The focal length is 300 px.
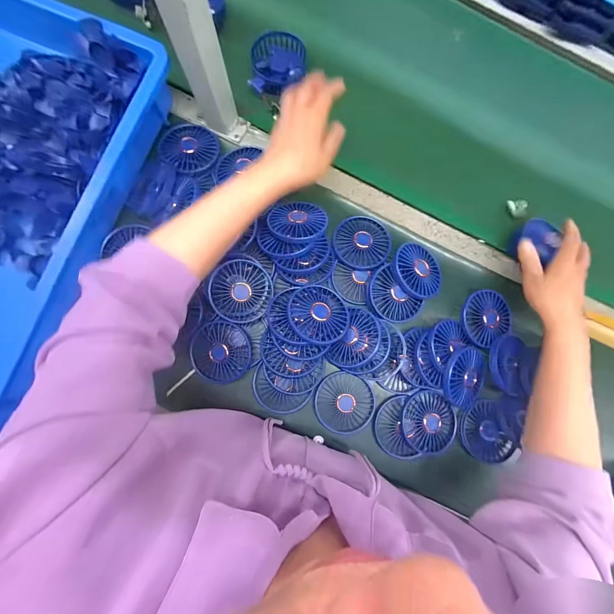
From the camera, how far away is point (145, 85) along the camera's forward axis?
416 millimetres

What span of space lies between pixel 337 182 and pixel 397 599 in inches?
18.81

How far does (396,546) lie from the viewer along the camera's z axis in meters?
0.19

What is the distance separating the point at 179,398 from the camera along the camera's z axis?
44.4 cm

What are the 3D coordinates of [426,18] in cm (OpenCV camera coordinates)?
(22.1, -53.0, 56.5)

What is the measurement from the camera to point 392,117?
2.158ft

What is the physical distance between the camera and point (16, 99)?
16.81 inches

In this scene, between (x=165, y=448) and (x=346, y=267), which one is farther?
(x=346, y=267)

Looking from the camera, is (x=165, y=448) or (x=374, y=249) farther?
(x=374, y=249)

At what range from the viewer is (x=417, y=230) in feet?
1.56

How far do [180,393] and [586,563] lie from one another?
479 millimetres

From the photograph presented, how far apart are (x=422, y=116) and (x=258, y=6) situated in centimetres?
37.2

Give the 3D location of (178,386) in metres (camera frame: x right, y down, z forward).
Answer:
(-0.183, 0.115, 0.441)

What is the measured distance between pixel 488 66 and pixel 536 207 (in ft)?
0.91

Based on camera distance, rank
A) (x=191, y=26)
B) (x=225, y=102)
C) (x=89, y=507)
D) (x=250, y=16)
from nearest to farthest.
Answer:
(x=89, y=507)
(x=191, y=26)
(x=225, y=102)
(x=250, y=16)

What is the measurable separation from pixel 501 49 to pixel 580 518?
2.305 ft

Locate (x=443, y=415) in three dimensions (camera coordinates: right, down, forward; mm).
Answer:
(202, 161, 437)

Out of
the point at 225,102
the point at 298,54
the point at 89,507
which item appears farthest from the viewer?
the point at 298,54

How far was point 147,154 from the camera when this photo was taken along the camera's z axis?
1.543 feet

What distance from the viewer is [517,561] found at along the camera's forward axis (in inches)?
9.23

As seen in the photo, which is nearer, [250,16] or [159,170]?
[159,170]

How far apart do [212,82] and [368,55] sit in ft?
1.32

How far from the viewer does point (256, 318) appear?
1.456 ft
